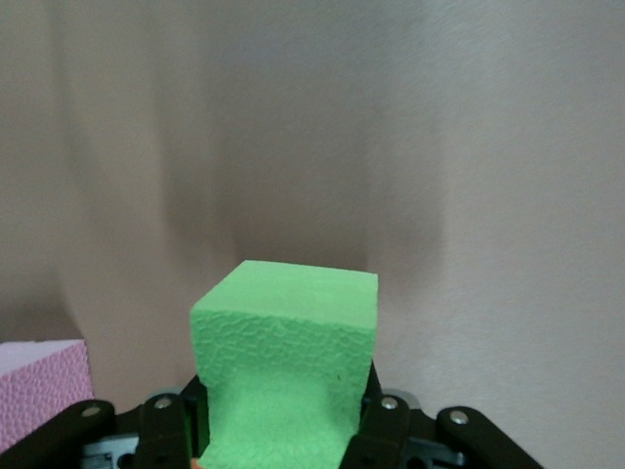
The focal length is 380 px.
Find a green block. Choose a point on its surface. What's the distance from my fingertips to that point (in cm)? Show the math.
Where the fingertips would meet: at (291, 381), depth: about 16.4 cm
Green block: at (283, 332), depth: about 11.5 cm
Ahead = object depth - fingertip depth = 11.5 - 16.4 = -4.9 cm
Right of the fingertips: about 0.1 cm
Down from the fingertips: about -3.4 cm
Straight-line distance = sqrt(ahead^2 + right^2 + down^2) = sqrt((-4.9)^2 + 0.1^2 + (-3.4)^2) = 6.0 cm
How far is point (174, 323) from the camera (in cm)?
21.9
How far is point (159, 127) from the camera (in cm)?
20.8
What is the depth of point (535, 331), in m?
0.18
